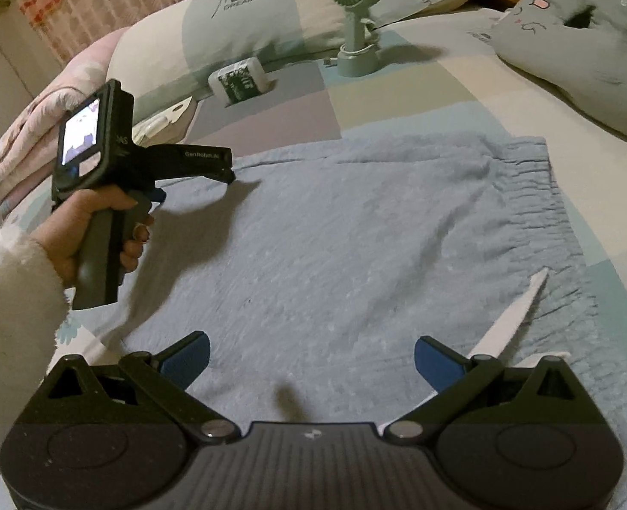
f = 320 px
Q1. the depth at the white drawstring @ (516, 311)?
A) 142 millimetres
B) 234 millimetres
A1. A

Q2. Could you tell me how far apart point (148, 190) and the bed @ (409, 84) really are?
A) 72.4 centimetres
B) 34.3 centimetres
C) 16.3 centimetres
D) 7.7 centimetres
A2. B

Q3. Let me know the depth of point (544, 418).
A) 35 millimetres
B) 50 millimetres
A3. B

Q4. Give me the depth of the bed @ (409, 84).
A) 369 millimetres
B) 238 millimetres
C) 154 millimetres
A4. A

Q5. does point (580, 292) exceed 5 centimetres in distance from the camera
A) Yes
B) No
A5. A

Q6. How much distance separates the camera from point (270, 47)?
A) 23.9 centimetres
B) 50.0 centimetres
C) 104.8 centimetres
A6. B

